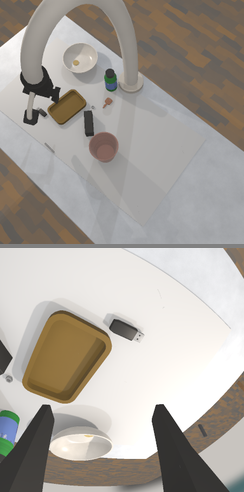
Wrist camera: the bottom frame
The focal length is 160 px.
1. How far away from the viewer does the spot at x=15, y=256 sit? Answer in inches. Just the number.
4.1
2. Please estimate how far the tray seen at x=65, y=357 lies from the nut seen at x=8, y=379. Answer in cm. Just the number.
9.9
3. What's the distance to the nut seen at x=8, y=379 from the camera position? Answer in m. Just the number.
0.188
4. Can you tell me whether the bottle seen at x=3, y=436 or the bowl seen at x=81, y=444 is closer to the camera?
bottle
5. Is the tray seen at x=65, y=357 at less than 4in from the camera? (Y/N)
N
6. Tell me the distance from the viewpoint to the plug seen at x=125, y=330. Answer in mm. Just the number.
180
